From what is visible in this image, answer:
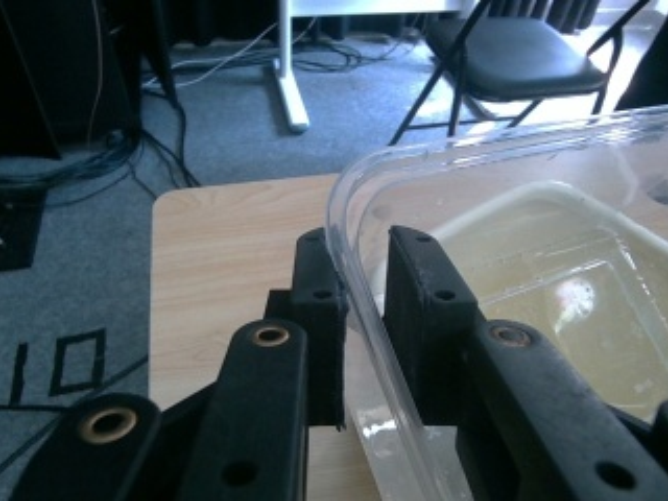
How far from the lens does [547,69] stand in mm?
1071

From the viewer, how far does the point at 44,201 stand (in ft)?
4.149

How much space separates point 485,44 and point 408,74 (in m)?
0.841

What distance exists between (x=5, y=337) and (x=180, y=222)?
33.01 inches

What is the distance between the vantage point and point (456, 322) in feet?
0.252

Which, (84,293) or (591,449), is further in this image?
(84,293)

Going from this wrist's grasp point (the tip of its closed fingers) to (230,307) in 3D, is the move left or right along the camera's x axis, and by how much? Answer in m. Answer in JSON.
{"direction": "left", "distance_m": 0.090}

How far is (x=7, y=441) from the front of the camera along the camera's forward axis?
2.757 feet

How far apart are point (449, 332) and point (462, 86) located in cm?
109.0

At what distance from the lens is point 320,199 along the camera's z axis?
0.462 meters

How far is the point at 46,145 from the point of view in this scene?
1.165 metres

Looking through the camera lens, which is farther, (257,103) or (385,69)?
(385,69)

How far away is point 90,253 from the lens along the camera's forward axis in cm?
115.7

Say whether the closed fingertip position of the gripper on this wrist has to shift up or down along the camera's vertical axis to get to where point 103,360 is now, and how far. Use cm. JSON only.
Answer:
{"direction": "down", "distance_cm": 23.1}

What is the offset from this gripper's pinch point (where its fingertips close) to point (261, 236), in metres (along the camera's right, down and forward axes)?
(-0.073, -0.020, 0.306)

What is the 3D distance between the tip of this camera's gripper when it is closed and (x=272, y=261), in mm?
294

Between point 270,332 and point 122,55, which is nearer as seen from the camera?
point 270,332

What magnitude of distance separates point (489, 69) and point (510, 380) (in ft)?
3.702

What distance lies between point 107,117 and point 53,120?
5.84 inches

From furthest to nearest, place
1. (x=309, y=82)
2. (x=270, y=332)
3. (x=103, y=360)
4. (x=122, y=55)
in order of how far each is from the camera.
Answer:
(x=309, y=82) → (x=122, y=55) → (x=103, y=360) → (x=270, y=332)

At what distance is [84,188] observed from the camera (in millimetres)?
1315

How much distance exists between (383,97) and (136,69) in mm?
918

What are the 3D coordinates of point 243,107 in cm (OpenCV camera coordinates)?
(-34.0, -53.4, 168.2)

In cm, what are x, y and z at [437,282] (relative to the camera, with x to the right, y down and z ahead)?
(1.9, 0.6, 8.2)

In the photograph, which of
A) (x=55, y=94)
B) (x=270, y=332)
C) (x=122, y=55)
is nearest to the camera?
(x=270, y=332)

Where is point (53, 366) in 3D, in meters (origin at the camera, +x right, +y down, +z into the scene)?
(-0.600, 0.248, 0.944)

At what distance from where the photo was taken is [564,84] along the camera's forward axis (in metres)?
1.061
